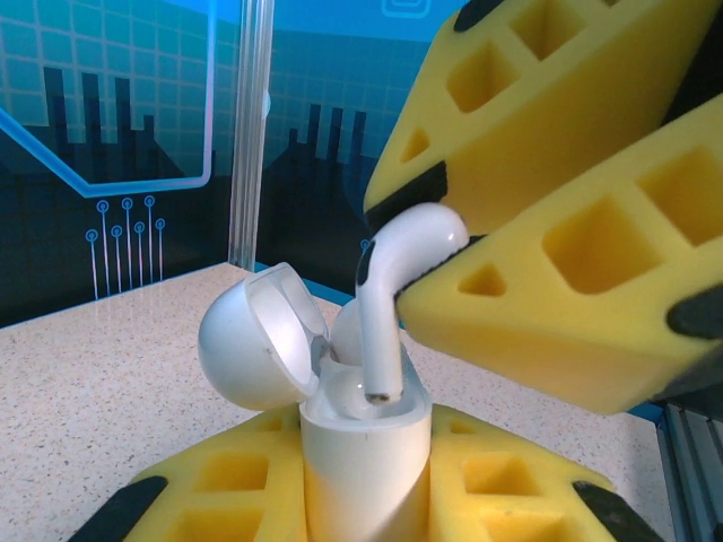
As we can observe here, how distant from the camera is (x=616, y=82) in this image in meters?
0.066

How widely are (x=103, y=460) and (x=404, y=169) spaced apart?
1.318ft

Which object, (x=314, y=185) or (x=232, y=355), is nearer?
(x=232, y=355)

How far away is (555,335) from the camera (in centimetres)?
5.1

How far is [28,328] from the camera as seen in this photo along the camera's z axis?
1.713ft

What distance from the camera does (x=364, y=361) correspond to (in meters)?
0.067

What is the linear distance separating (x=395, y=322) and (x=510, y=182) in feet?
0.108

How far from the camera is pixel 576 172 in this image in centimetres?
8.2

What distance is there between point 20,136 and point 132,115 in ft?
0.472

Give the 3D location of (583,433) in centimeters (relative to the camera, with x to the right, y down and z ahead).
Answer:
(24.8, 18.2, 48.8)

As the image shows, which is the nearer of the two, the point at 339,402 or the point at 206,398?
the point at 339,402

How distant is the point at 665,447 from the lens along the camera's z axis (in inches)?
19.17

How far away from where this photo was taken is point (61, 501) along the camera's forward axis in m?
0.320

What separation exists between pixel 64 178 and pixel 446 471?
641 millimetres

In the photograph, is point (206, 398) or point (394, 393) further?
point (206, 398)

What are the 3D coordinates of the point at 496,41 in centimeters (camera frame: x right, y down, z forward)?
(2.1, -3.6, 6.8)

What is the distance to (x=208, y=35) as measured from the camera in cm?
67.3
